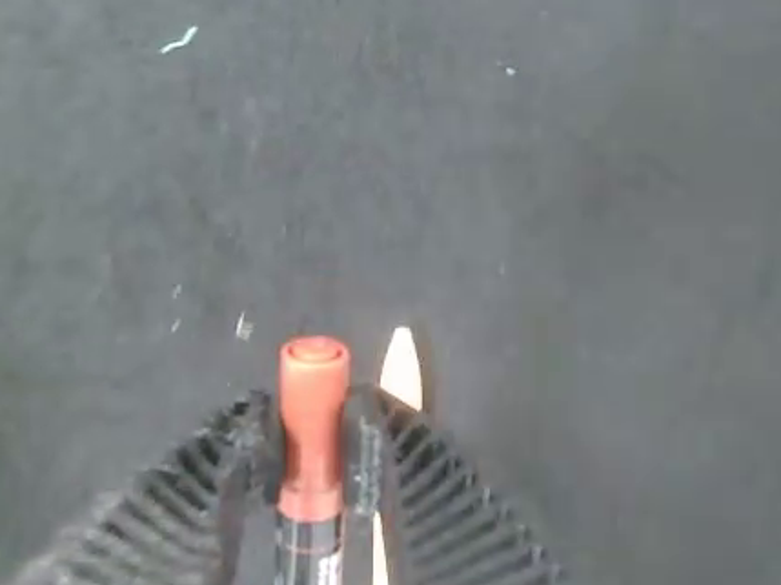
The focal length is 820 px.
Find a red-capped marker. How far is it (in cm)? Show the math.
Position in the image: (312, 385)
Edge pixels: (276, 543), (340, 544)
Apparent size = sqrt((340 - 276)**2 + (544 - 543)**2) = 64 px
Actual size ~ 1.0 cm
Depth = focal length * actual size / apparent size = 820 * 1.0 / 64 = 12.8 cm
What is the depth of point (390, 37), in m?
0.201
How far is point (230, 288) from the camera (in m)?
0.213
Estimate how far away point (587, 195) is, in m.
0.211
